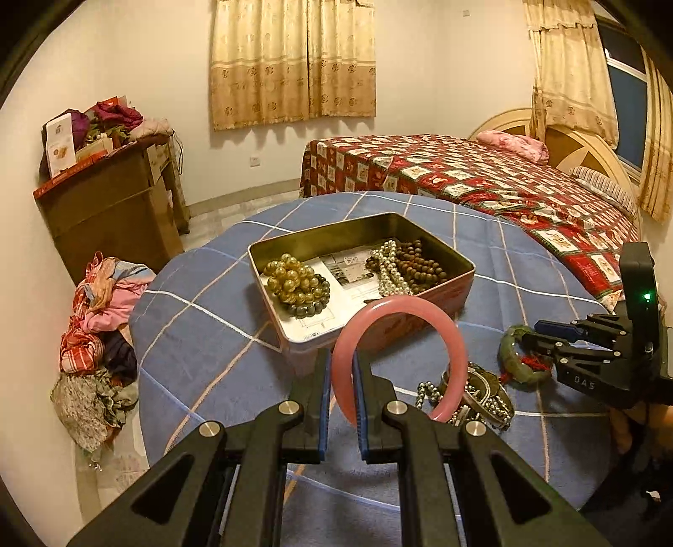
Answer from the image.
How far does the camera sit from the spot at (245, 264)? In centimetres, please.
31.1 cm
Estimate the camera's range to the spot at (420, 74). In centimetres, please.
199.5 cm
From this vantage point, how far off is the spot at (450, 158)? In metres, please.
0.961 m
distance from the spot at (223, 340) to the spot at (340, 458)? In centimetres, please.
14.5 cm
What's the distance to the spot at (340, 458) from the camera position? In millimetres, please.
145 mm
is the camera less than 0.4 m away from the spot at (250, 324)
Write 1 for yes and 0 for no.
1
